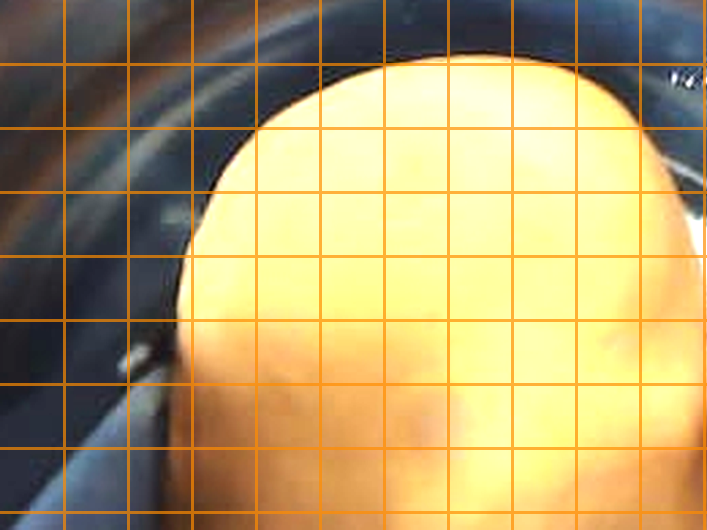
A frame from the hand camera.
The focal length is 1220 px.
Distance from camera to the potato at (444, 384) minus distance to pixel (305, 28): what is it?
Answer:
-6.6 centimetres
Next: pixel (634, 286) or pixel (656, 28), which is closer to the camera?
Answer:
pixel (634, 286)
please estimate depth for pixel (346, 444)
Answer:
10.9 centimetres
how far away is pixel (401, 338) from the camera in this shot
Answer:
10.9 centimetres
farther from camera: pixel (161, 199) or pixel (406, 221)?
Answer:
pixel (161, 199)
